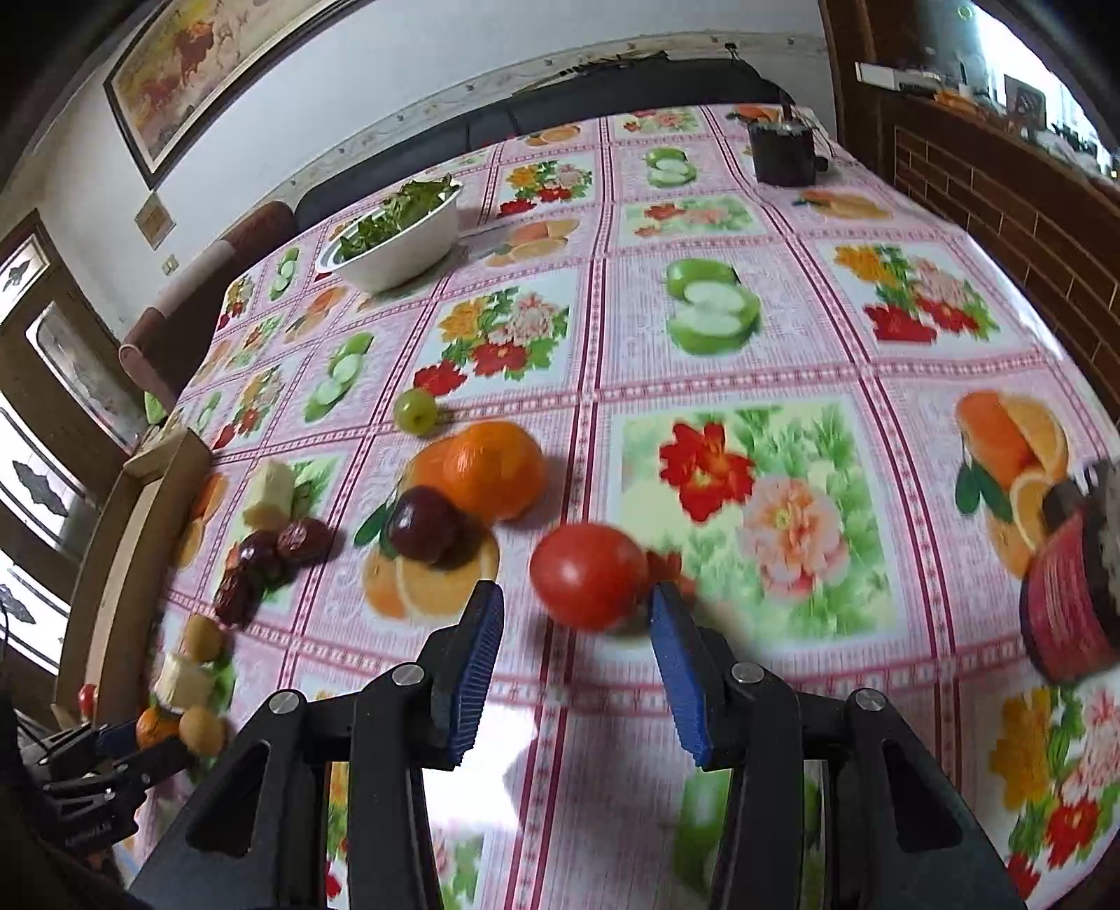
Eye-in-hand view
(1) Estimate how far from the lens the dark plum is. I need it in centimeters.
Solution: 14.8 centimetres
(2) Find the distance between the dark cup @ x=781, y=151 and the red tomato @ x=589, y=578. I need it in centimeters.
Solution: 36.5 centimetres
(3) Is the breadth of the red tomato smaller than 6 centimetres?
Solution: Yes
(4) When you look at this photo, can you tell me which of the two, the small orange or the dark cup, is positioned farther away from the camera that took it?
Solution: The dark cup
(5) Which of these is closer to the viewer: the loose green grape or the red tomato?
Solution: The red tomato
